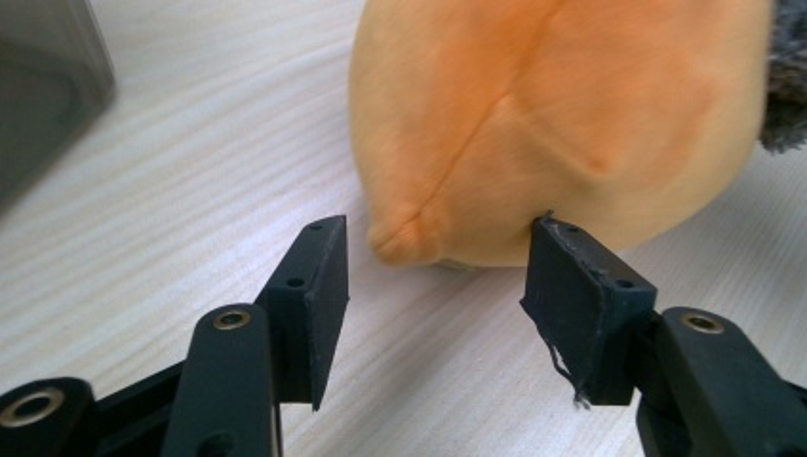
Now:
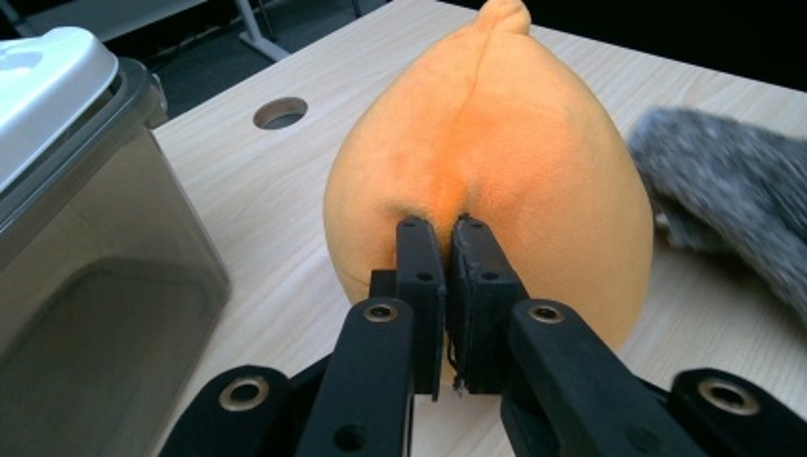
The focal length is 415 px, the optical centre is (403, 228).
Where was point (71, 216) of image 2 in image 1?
out of view
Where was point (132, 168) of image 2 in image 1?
out of view
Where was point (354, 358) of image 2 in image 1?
on the gripper
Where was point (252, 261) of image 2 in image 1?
[154, 72]
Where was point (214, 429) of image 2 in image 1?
on the gripper
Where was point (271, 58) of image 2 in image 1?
out of view
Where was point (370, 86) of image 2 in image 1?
out of view
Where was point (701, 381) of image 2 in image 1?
on the gripper
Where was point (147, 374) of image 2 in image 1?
out of view
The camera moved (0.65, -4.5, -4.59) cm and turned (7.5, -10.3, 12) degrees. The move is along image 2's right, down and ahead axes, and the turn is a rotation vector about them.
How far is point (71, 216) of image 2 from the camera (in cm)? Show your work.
In image 1: out of view, so can't triangulate
Depth by eye ≈ 14.3 cm
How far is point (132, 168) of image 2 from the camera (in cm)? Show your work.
In image 1: out of view, so can't triangulate
Depth by eye ≈ 16.7 cm
